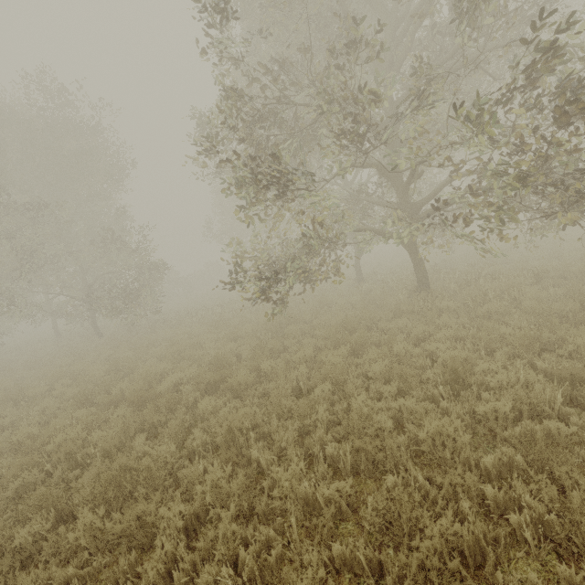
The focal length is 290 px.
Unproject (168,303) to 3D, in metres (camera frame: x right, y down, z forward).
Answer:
(-11.71, 0.99, 27.66)

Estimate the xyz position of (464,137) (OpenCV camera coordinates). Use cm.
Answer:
(354, -318, 601)

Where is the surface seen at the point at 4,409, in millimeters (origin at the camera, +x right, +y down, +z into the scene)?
(-9205, 3749, 9336)

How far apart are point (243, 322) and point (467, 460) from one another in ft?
35.3

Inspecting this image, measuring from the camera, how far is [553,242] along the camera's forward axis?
14.6m

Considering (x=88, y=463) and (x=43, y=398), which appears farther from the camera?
(x=43, y=398)

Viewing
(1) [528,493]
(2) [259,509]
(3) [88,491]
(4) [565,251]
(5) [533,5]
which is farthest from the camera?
(4) [565,251]

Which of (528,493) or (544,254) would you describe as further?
(544,254)

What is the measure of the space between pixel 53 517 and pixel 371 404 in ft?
16.9

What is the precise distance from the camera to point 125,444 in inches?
235

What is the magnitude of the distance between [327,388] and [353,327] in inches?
142

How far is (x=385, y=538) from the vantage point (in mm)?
3266

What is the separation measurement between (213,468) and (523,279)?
34.3 feet

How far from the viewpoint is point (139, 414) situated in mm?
6711

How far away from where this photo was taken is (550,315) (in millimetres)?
6879

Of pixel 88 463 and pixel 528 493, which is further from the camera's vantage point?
pixel 88 463

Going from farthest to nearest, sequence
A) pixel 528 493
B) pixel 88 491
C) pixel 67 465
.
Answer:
pixel 67 465
pixel 88 491
pixel 528 493

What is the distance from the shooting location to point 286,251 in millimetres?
10344

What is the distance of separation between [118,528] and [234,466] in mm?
1574

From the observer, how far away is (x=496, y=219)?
6.45 metres

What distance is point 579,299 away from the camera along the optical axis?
6.99m

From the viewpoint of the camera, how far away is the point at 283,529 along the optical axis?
365 centimetres
